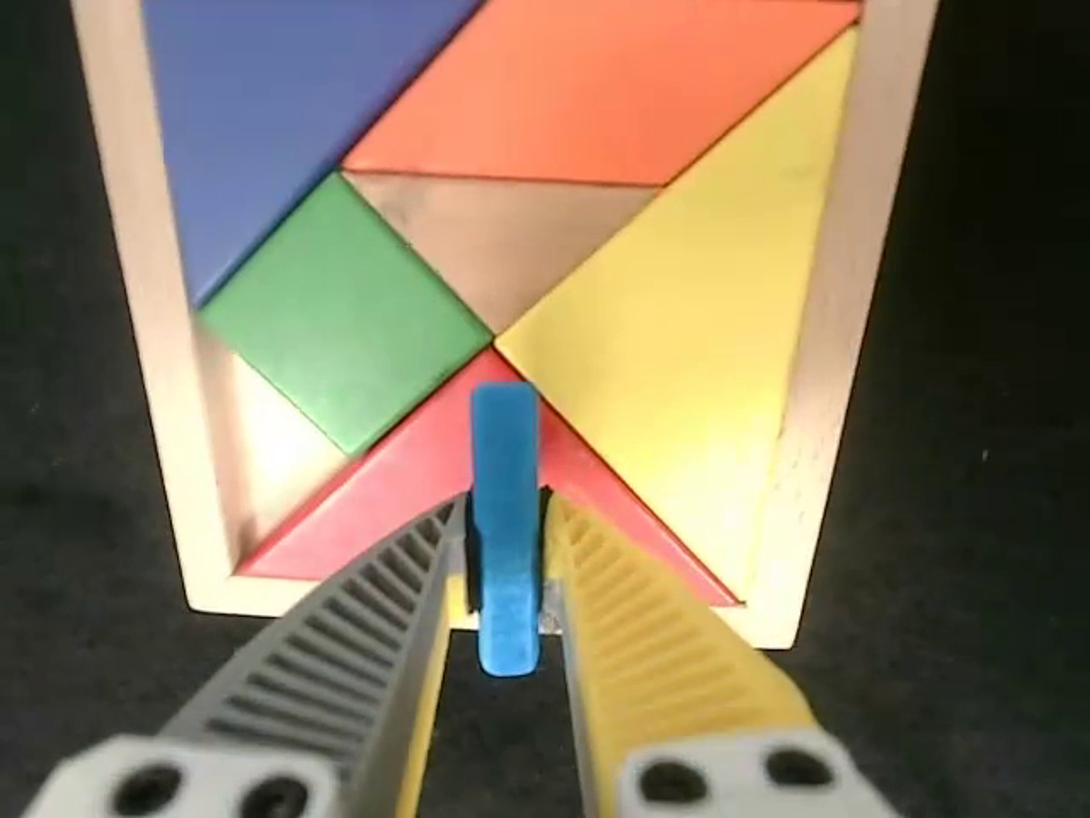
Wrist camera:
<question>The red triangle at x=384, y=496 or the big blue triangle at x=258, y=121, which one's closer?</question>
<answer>the big blue triangle</answer>
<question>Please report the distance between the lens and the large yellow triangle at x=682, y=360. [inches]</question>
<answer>5.2 in</answer>
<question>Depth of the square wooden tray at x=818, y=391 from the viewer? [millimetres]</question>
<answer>133 mm</answer>
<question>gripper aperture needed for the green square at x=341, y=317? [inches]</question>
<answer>1.5 in</answer>
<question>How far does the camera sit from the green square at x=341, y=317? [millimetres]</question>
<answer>134 mm</answer>
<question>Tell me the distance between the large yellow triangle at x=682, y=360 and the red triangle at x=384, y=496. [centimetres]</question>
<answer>6.1 cm</answer>
